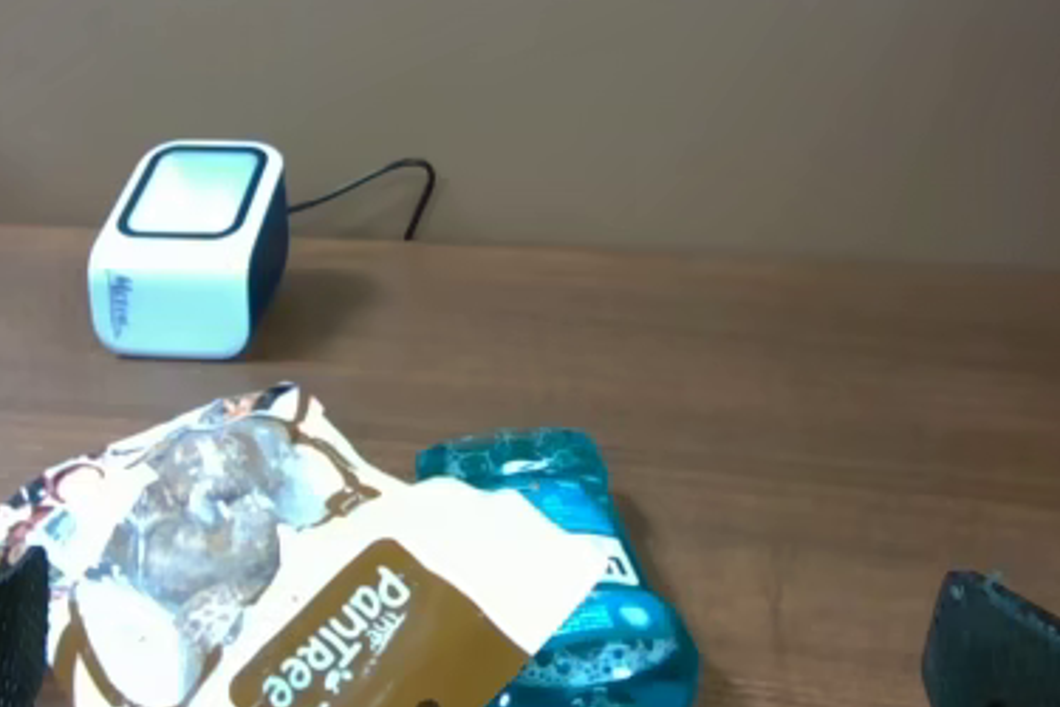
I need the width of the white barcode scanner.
~105 mm
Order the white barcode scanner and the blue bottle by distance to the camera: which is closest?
the blue bottle
